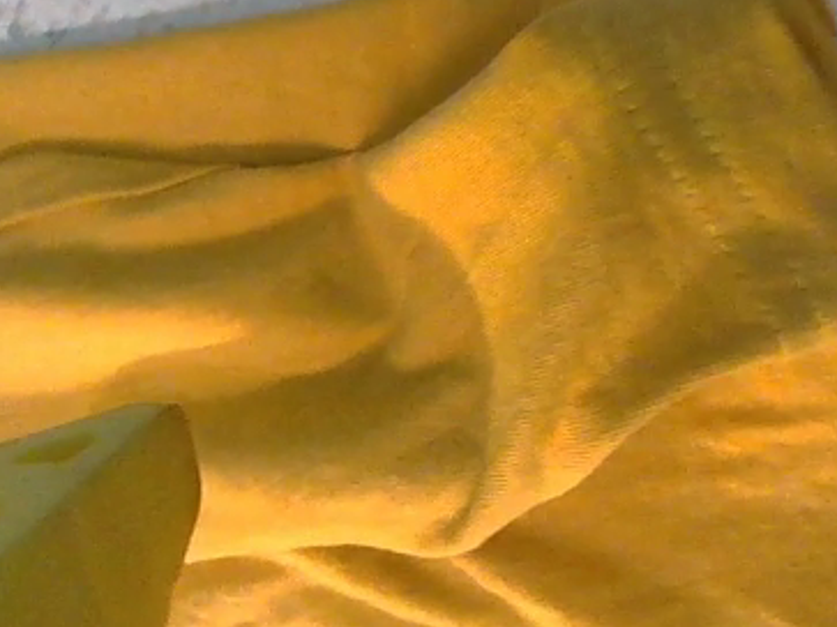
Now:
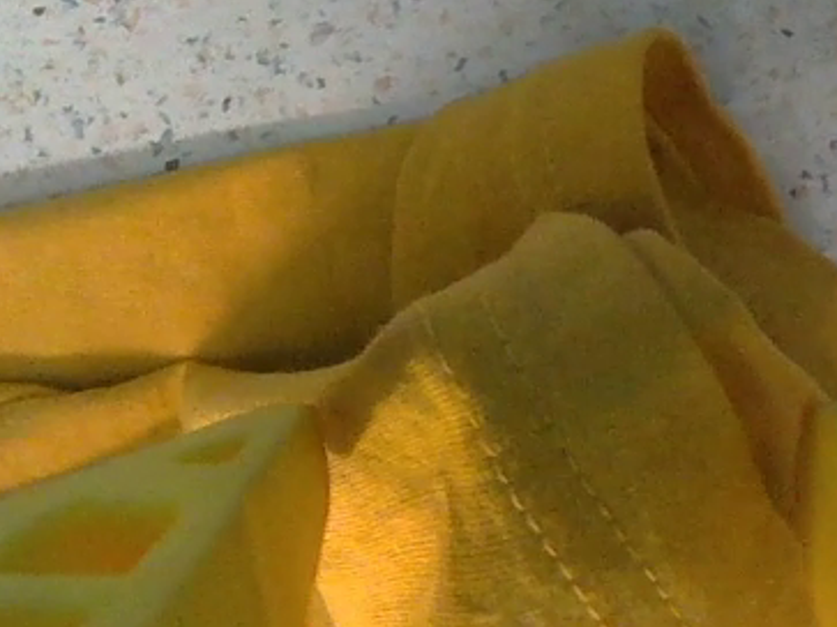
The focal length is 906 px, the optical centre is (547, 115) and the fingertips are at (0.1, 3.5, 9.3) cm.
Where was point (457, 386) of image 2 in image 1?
[594, 42]
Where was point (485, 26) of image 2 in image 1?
out of view
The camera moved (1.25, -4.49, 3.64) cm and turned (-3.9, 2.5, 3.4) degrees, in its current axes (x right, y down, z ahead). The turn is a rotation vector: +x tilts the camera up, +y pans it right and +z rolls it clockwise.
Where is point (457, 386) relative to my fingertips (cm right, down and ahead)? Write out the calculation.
Match in image 1: (594, 42)
Lens distortion: small
Without the rotation = (594, 42) rotated by (3.9, -2.5, -3.4) degrees = (548, -22)
Parallax in y = -22 - 386 = -408 px
Pixels from centre = -22 - 115 = -137 px
Depth = (focal length × move down - pixels from centre × move ahead) / parallax = (906 × (-4.49) - (-137) × 3.64) / (-408) = (-4067.94 - (-498.68)) / (-408) = -3569.26 / (-408) = 8.7 cm
Right of the camera = (x - centre x) × depth / focal length = (457 - 547) × 8.7 / 906 = -0.9 cm
Down from the camera = (y - centre y) × depth / focal length = (386 - 115) × 8.7 / 906 = 2.6 cm
From the fingertips = (right, down, depth) - fingertips = (-0.9, 2.6, 8.7) - (0.1, 3.5, 9.3) = (-1.0, -0.9, -0.6) cm
Between the fingers? maybe
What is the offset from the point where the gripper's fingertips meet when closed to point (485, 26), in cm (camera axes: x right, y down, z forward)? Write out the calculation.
Match in image 1: out of view, so can't triangulate
Estimated depth ≈ 14.7 cm
Right of the camera = (x - centre x) × depth / focal length = (485 - 547) × 14.7 / 906 = -1.0 cm
Down from the camera = (y - centre y) × depth / focal length = (26 - 115) × 14.7 / 906 = -1.4 cm
From the fingertips = (right, down, depth) - fingertips = (-1.0, -1.4, 14.7) - (0.1, 3.5, 9.3) = (-1.1, -4.9, 5.4) cm
Between the fingers? no
